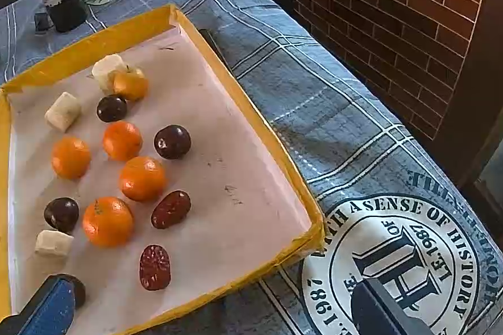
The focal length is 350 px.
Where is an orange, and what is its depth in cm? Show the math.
Position in the image: (108, 222)
Opposite edges: (107, 196), (107, 246)
Apparent span = 246 - 196 = 50 px
Real span: about 3.5 cm
Depth = focal length * real span / apparent span = 350 * 3.5 / 50 = 24.5 cm
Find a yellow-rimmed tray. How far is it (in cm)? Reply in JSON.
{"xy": [253, 220], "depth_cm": 23.9}
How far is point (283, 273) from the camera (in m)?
0.216
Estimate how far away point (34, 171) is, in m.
0.315
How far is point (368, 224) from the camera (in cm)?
22.1
